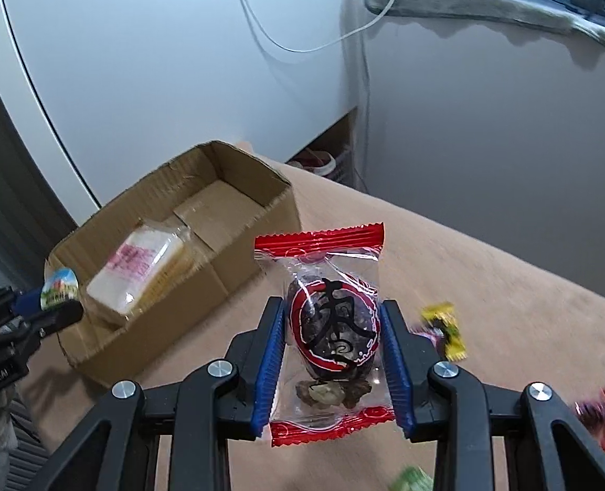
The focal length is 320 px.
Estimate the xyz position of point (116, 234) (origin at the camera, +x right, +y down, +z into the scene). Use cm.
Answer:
(-22.4, -1.0, 34.3)

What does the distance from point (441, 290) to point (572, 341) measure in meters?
0.136

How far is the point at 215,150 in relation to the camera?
37.9cm

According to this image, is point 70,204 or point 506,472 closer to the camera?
point 506,472

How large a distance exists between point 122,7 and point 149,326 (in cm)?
36.0

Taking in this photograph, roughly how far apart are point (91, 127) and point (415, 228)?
0.396 m

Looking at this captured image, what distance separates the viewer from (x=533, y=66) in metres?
0.409

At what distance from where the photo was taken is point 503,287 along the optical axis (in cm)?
24.9

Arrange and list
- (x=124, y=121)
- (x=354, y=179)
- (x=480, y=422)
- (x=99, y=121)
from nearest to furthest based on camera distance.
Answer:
(x=480, y=422)
(x=99, y=121)
(x=124, y=121)
(x=354, y=179)

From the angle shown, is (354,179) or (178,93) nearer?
(178,93)

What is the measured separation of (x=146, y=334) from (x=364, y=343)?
20.0cm

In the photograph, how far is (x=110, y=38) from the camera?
0.276m

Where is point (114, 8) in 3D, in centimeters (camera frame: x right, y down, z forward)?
(-23.3, -27.2, 25.6)

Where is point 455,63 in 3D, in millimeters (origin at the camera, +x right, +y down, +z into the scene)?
(300, -361, 517)

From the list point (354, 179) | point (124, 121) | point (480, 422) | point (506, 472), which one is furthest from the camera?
point (354, 179)

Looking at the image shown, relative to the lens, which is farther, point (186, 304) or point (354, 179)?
point (354, 179)

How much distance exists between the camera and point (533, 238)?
65.4 cm

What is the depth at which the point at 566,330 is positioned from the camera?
20.7 centimetres

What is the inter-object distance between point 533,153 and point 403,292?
1.702ft

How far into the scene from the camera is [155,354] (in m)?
0.255

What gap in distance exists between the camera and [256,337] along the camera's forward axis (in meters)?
0.095

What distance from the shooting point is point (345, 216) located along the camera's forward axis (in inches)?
13.27

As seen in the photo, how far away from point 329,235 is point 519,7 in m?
0.578
